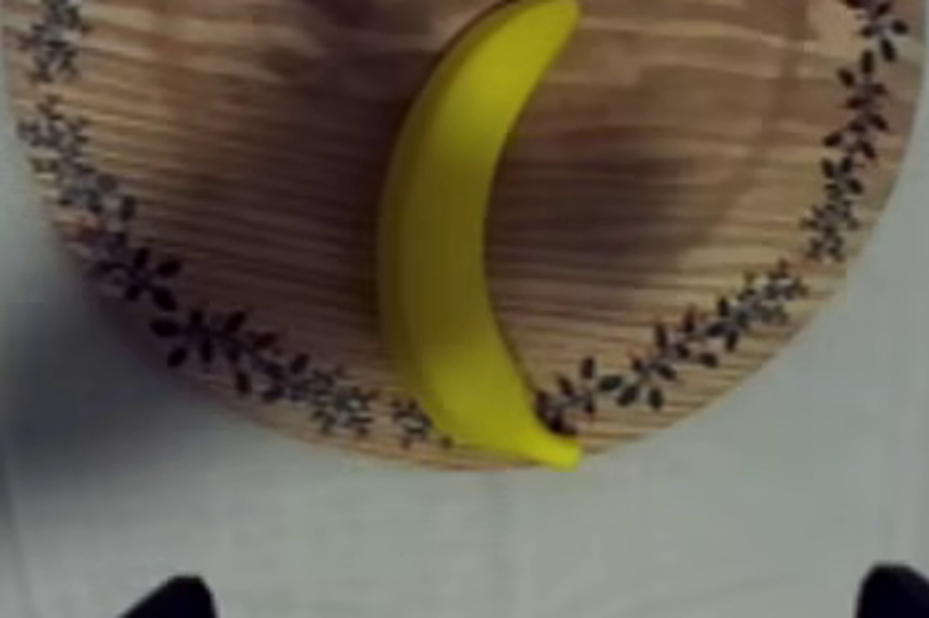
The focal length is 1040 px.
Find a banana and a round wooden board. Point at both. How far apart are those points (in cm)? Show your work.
Banana: at (441, 327), depth ~ 28.9 cm
Round wooden board: at (237, 6), depth ~ 28.2 cm
Difference across the image ~ 11.6 cm
Depth difference = 28.9 - 28.2 = 0.7 cm
Total distance = sqrt(difference across the image**2 + depth difference**2) = sqrt(11.6**2 + 0.7**2) = 11.6 cm
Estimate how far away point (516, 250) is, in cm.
32.5
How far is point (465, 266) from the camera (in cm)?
28.7
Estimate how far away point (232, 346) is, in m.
0.301
